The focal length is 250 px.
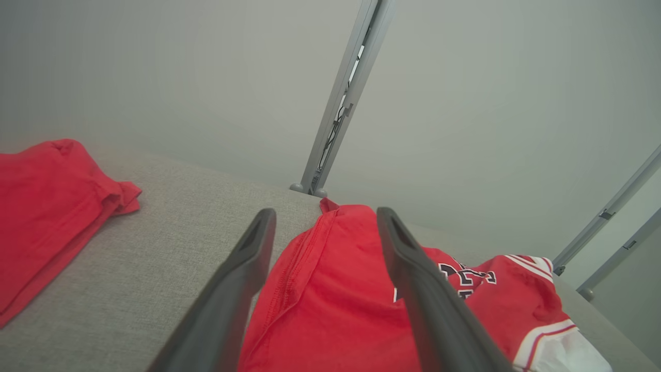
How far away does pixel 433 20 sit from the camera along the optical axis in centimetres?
59.1

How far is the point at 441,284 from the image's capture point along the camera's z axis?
0.069 metres

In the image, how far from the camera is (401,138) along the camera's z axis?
71.3cm

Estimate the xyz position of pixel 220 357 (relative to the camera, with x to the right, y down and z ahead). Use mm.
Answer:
(-24, 40, 57)

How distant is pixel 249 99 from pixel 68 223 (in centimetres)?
48.8

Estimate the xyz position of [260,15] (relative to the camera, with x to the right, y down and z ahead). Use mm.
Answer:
(-148, -357, 548)

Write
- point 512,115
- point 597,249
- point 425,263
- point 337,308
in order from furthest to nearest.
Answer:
point 597,249, point 512,115, point 337,308, point 425,263

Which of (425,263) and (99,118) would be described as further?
(99,118)

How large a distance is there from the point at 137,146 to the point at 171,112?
0.449 ft

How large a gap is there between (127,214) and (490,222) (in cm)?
98.2

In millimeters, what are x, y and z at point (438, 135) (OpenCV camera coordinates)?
(307, -125, 717)

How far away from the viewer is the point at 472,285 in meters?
0.285

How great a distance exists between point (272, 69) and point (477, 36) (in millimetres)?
502

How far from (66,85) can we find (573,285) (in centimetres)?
164.9

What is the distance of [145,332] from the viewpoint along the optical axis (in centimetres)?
17.0

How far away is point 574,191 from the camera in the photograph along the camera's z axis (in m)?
0.837

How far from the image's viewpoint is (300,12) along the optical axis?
1.815 feet

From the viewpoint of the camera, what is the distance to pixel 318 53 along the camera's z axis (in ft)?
1.945

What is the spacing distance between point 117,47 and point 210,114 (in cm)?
23.8

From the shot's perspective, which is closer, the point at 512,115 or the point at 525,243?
the point at 512,115

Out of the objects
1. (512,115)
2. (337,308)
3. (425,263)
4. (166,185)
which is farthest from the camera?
(512,115)

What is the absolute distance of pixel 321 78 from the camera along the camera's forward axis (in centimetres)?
61.8

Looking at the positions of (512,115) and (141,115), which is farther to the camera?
(512,115)
